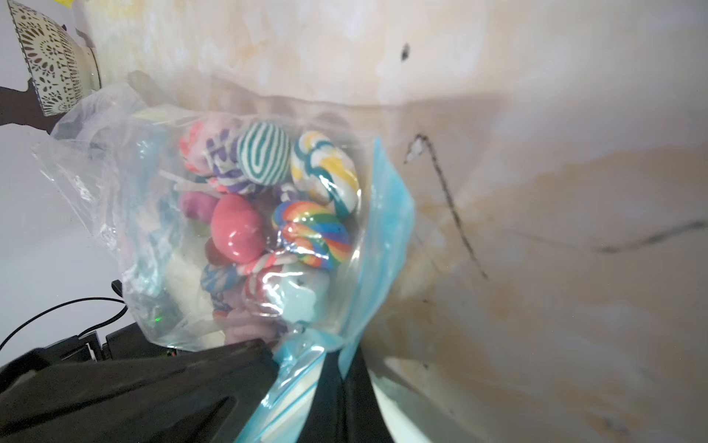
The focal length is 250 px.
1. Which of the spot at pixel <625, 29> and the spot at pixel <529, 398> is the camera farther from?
The spot at pixel <529, 398>.
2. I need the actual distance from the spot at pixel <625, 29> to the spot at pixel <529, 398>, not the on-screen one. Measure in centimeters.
7.1 cm.
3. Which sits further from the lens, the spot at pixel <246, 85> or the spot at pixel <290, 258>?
The spot at pixel <246, 85>.
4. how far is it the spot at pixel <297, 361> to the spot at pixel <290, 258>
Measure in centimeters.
4.2 cm.
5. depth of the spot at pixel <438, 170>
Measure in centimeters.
6.1 cm.
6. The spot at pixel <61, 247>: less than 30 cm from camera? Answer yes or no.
No.
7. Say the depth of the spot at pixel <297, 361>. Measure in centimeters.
9.8 cm.
